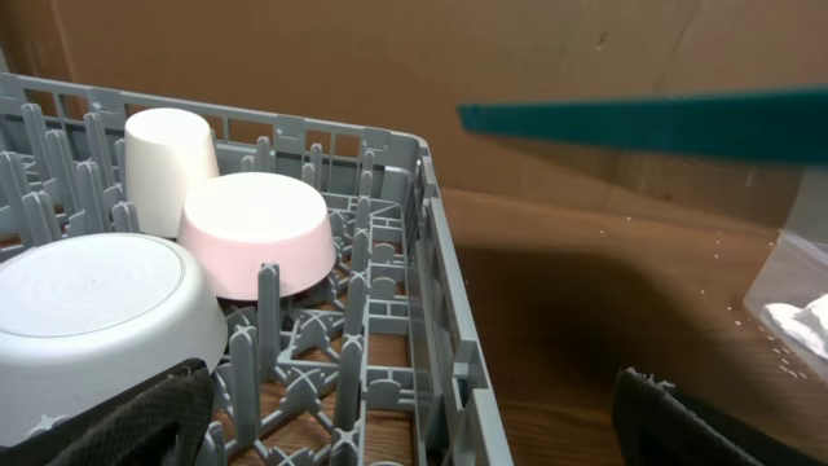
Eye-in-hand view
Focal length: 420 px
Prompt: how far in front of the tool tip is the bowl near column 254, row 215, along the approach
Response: About 193 mm.

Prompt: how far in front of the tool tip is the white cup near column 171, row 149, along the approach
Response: About 228 mm.

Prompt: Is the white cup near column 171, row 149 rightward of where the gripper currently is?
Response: Nope.

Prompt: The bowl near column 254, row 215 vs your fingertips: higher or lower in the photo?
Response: Higher.

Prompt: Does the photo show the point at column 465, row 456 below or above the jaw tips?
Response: Below.

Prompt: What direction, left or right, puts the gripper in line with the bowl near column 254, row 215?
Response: Left.

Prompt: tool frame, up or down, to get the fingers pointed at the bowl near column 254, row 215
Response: Down.

